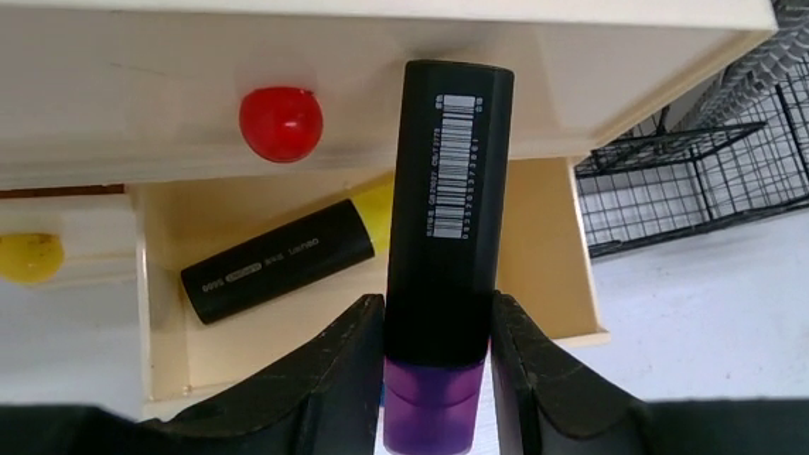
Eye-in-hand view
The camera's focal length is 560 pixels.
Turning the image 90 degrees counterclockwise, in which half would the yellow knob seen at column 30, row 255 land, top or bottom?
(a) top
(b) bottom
b
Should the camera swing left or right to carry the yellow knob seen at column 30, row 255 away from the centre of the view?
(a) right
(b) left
a
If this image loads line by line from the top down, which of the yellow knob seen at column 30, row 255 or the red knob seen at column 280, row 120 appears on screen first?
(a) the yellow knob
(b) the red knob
b
